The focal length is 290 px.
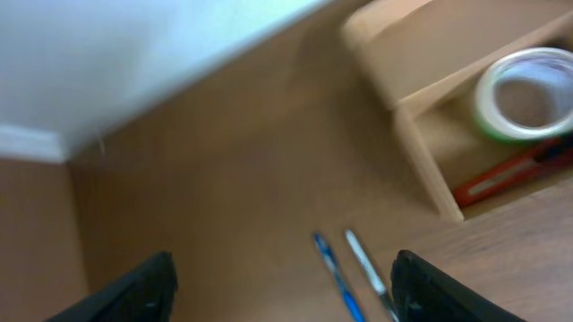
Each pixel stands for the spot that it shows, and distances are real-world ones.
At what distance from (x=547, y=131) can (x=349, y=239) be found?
0.25m

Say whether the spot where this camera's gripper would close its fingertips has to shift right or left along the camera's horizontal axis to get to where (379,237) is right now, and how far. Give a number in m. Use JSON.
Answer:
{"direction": "right", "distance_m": 0.125}

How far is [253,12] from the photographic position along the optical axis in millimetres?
456

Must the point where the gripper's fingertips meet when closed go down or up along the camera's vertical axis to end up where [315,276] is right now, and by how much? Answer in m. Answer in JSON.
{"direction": "down", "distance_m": 0.129}

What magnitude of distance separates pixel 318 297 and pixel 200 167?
27.4 cm

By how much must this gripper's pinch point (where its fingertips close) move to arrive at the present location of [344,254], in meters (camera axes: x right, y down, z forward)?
(0.080, 0.094, 0.306)

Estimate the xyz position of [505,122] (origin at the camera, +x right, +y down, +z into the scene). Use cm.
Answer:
(23.9, -4.4, 31.5)

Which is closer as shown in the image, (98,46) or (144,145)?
(98,46)

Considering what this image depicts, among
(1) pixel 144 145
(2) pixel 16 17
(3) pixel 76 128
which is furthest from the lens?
(3) pixel 76 128

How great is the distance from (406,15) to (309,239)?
34.5 cm

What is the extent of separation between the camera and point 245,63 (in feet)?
1.58

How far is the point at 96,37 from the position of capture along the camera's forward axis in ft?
1.36

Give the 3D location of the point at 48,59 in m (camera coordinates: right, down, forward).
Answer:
(-0.356, -0.153, 0.429)

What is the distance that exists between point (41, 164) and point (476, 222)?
0.74m

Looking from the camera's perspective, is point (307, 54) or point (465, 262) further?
point (307, 54)

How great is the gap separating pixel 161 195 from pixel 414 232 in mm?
408

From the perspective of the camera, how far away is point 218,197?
47.1 centimetres

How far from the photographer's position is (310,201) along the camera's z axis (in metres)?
0.42

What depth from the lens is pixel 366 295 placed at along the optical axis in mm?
387

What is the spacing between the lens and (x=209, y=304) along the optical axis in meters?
0.46

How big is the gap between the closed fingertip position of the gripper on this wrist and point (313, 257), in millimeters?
337

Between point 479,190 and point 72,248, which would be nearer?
point 479,190

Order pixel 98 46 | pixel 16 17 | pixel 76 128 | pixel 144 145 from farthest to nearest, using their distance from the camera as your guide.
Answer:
pixel 76 128
pixel 144 145
pixel 98 46
pixel 16 17

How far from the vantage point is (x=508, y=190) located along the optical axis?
13.75 inches

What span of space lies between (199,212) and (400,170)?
0.32 meters

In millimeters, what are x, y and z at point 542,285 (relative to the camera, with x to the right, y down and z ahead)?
(293, 142, 330)

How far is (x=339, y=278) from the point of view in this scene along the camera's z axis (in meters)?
0.40
